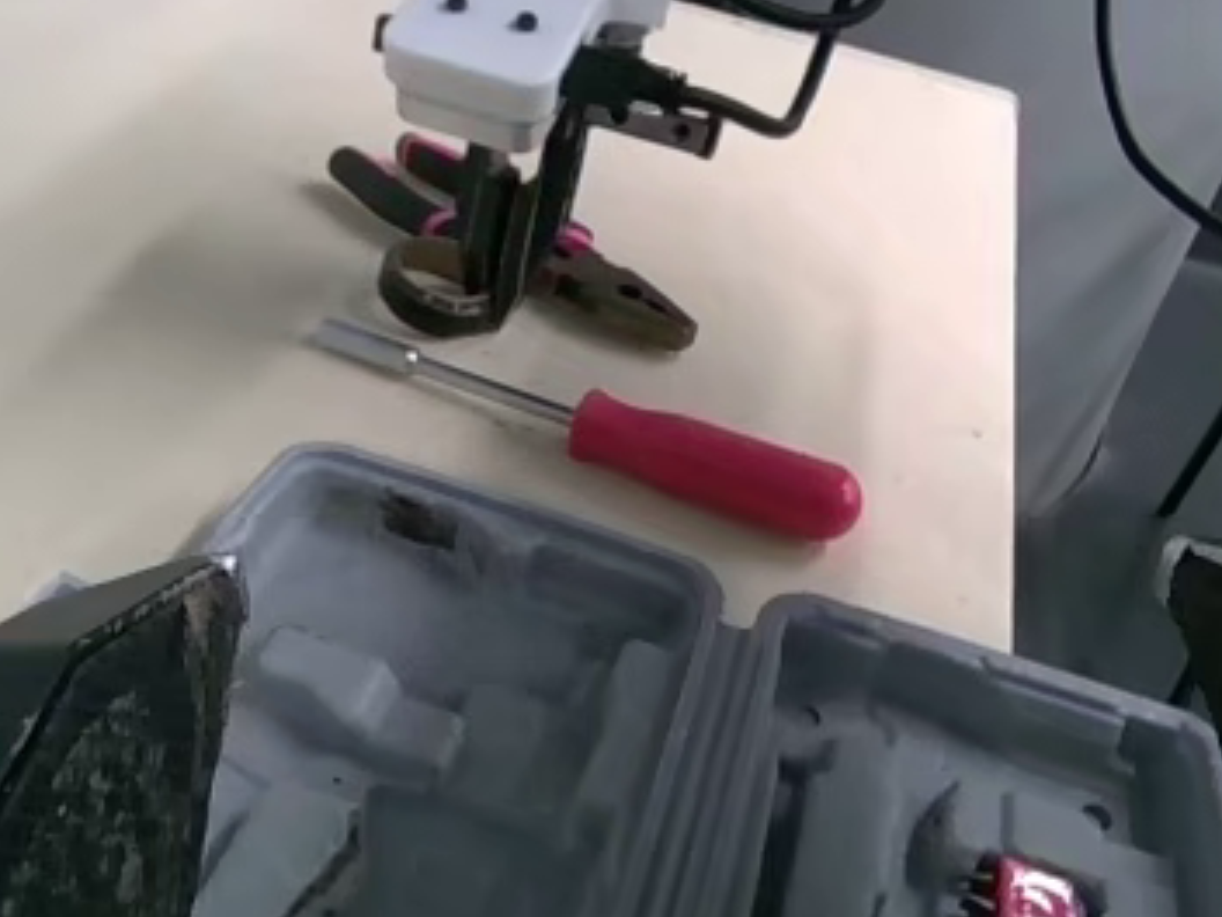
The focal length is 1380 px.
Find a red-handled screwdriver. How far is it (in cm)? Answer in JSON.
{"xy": [730, 474], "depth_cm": 38.6}
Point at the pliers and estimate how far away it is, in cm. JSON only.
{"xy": [414, 196], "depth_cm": 48.3}
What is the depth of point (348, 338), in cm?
41.5
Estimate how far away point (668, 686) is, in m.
0.308
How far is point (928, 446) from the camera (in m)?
0.433
